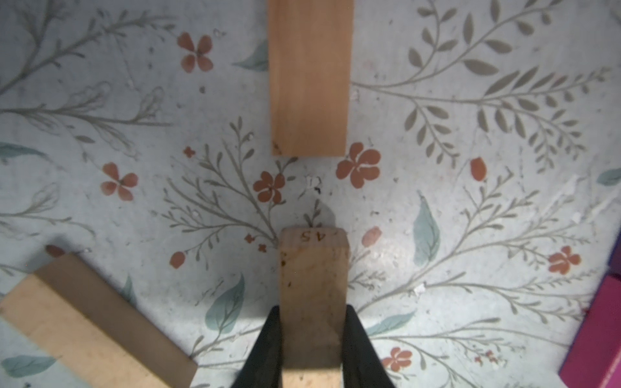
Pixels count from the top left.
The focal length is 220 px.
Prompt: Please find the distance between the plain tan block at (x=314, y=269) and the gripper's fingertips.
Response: Right now, the plain tan block at (x=314, y=269) is 3.2 centimetres from the gripper tips.

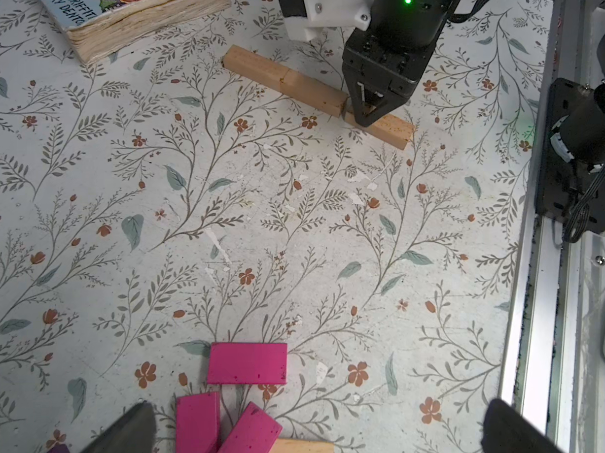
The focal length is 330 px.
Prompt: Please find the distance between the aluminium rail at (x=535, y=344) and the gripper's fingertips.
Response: Right now, the aluminium rail at (x=535, y=344) is 28.3 centimetres from the gripper tips.

